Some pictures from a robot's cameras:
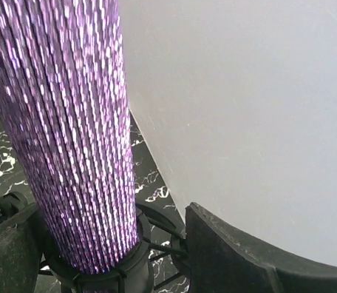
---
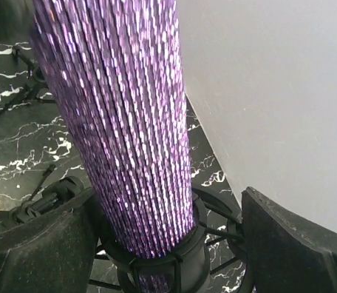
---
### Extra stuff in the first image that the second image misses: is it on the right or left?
right

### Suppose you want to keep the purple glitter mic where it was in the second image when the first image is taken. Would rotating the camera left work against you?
no

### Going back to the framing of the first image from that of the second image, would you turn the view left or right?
right

